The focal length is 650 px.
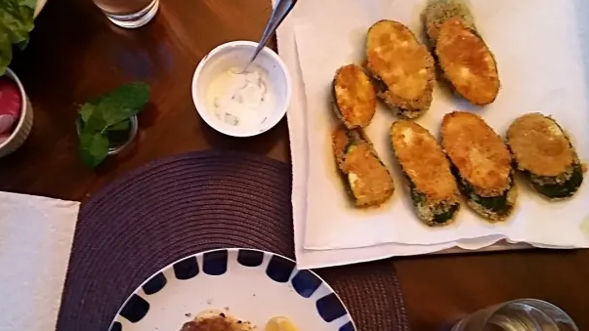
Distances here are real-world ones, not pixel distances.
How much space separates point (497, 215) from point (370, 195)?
17cm

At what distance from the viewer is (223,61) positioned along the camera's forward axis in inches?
35.2

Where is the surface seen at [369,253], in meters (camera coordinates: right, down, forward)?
(0.10, 0.12, 0.87)

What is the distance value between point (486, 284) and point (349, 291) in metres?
0.19

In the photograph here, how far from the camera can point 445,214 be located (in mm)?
880

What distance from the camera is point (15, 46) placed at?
85cm

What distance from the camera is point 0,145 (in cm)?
80

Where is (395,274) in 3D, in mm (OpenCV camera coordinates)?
(135, 148, 885)

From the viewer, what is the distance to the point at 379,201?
0.88 meters

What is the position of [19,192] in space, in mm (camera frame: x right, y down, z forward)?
(-373, 37, 851)

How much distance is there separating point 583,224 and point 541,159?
0.11 metres

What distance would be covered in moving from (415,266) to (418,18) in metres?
0.36

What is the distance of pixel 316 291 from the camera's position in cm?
86

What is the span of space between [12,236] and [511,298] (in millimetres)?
677

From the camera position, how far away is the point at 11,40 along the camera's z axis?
0.77 meters

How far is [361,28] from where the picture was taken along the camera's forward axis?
37.0 inches

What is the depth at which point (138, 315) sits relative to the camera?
2.73 ft

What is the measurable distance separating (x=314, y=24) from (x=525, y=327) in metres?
0.50
